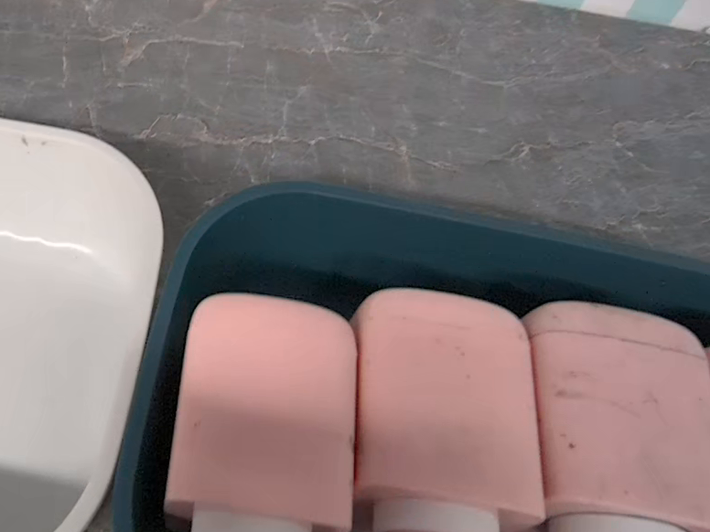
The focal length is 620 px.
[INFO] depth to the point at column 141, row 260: 23 cm
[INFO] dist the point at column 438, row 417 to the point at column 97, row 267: 17 cm
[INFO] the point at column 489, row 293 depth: 29 cm
